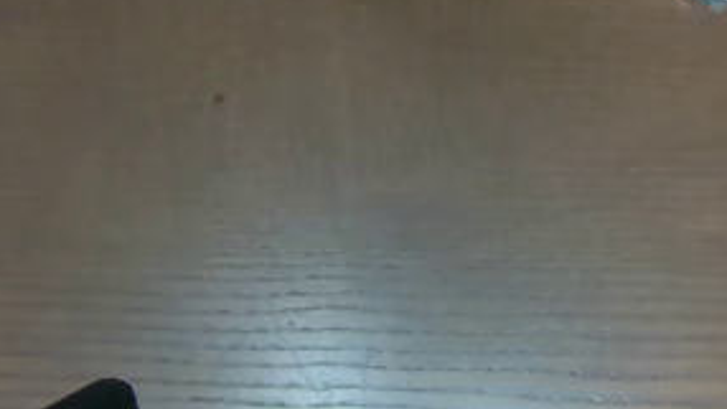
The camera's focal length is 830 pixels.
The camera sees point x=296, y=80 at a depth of 0.311 m.
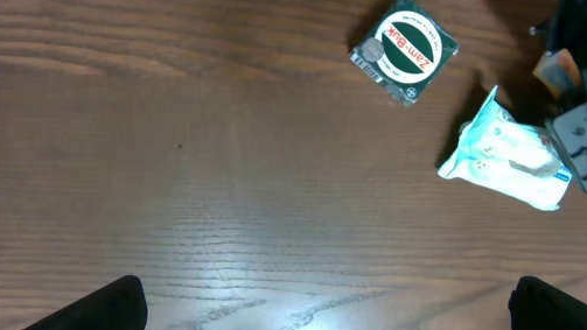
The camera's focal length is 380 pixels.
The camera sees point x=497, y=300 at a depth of 0.335 m.
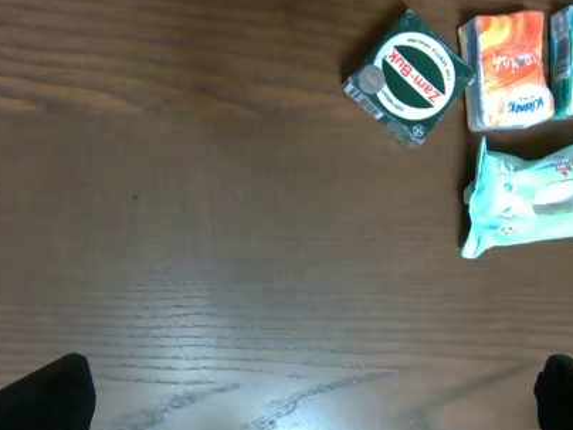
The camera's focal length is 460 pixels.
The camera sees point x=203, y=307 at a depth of 0.313 m.
